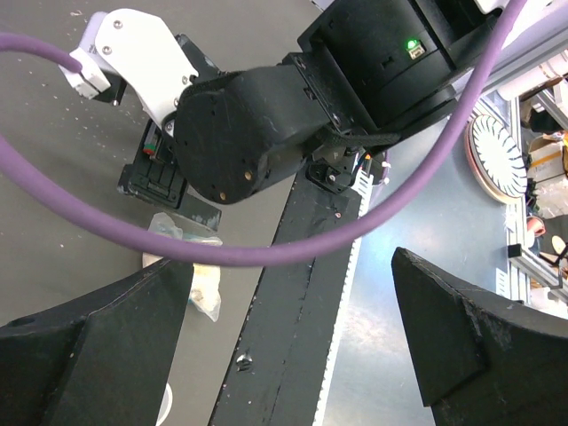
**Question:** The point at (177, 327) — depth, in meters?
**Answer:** 0.13

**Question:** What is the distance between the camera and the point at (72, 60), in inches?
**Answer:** 8

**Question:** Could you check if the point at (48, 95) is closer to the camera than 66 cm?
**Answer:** yes

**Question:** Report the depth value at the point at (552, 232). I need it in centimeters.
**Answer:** 298

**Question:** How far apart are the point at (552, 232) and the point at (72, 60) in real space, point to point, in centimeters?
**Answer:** 369

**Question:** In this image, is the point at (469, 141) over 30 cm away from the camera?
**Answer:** yes

